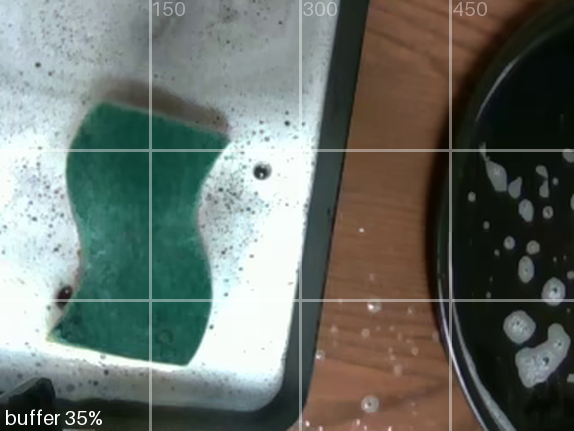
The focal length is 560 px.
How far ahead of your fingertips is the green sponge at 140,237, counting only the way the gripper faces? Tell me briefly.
Around 0.16 metres to go.
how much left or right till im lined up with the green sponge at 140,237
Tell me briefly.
Close to 0.07 metres left.
